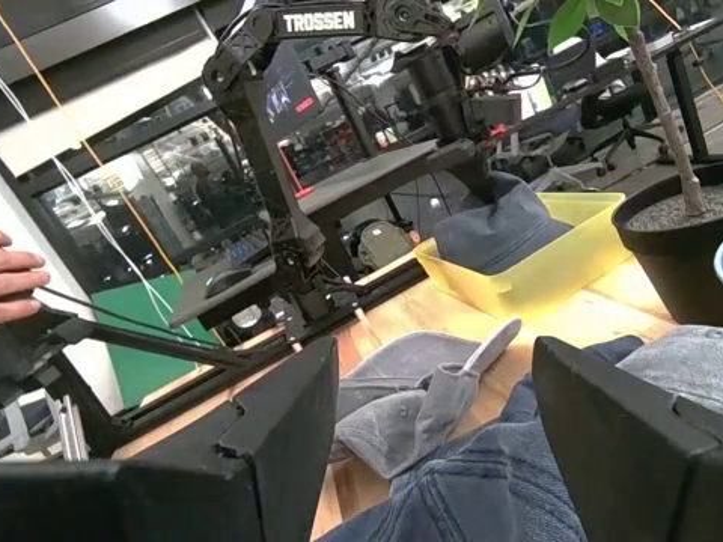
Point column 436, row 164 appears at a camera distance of 22.6 inches.
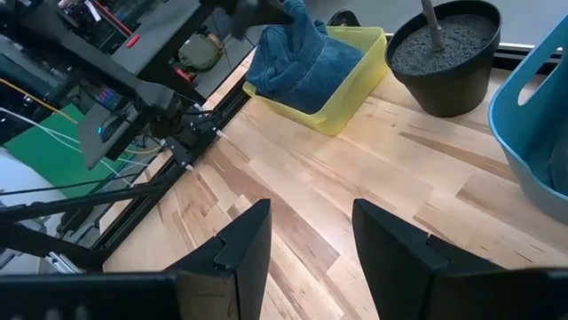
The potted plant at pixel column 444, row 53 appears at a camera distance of 13.0 inches.
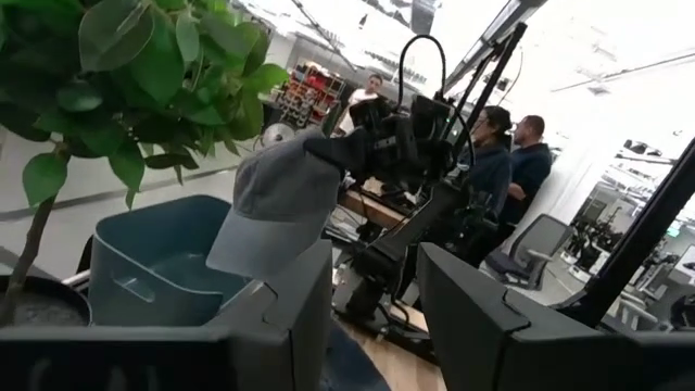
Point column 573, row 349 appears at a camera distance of 1.8 inches.
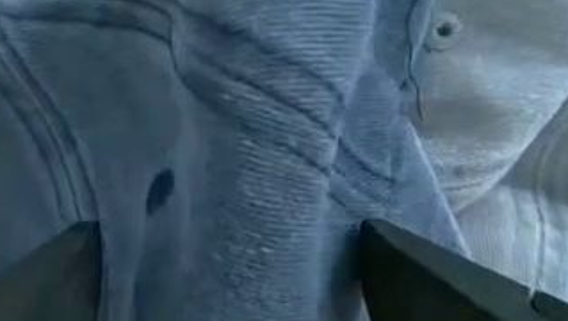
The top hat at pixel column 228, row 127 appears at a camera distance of 3.9 inches.
